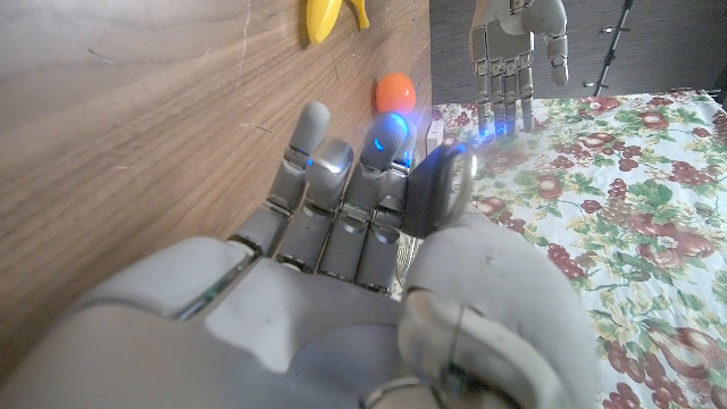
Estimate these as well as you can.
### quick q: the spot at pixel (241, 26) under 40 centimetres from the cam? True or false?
true

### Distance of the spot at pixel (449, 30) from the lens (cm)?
184.4 centimetres

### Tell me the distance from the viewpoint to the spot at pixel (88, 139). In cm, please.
13.0 centimetres

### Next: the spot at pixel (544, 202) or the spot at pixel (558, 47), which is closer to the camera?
the spot at pixel (558, 47)

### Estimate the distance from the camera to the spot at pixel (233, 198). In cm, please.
21.1 centimetres

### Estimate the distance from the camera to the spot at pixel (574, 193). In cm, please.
67.0 centimetres

